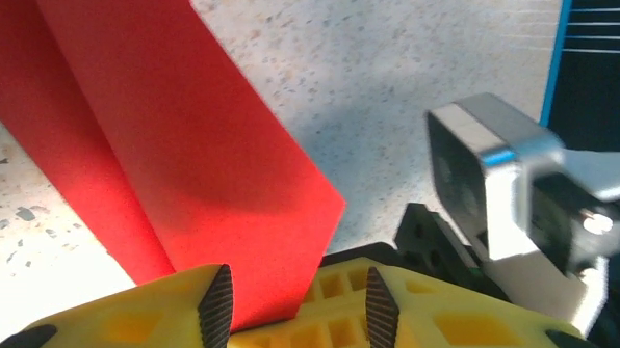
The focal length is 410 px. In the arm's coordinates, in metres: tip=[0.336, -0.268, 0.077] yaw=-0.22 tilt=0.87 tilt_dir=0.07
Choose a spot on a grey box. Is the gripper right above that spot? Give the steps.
Grey box: at (486, 189)
Where the gripper would land: (207, 235)
Error right in the image ≈ 0.052 m
Error up in the image ≈ 0.014 m
Image right, in the arm's axes = (cos(yaw), sin(yaw)) = (cos(-0.22), sin(-0.22)) = (0.976, -0.218)
Image up, in the arm's axes = (-sin(yaw), cos(yaw)) = (0.218, 0.976)
Move = error right × image right + error up × image up = 0.052 × (0.976, -0.218) + 0.014 × (0.218, 0.976) = (0.054, 0.002) m
New position = tip + move = (0.336, -0.268) + (0.054, 0.002) = (0.390, -0.266) m
Length of the move = √(0.054² + 0.002²) = 0.054 m
Lined up (within 0.02 m)? 0.054 ≥ 0.02, so no
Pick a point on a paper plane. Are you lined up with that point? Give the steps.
Paper plane: at (169, 148)
Where the gripper would land: (207, 235)
Error right in the image ≈ -0.007 m
Error up in the image ≈ 0.026 m
Image right, in the arm's axes = (cos(yaw), sin(yaw)) = (cos(-0.22), sin(-0.22)) = (0.976, -0.218)
Image up, in the arm's axes = (-sin(yaw), cos(yaw)) = (0.218, 0.976)
Move = error right × image right + error up × image up = -0.007 × (0.976, -0.218) + 0.026 × (0.218, 0.976) = (-0.001, 0.027) m
New position = tip + move = (0.336, -0.268) + (-0.001, 0.027) = (0.335, -0.241) m
Length of the move = √((-0.001)² + 0.027²) = 0.027 m
Lined up (within 0.02 m)? 0.027 ≥ 0.02, so no
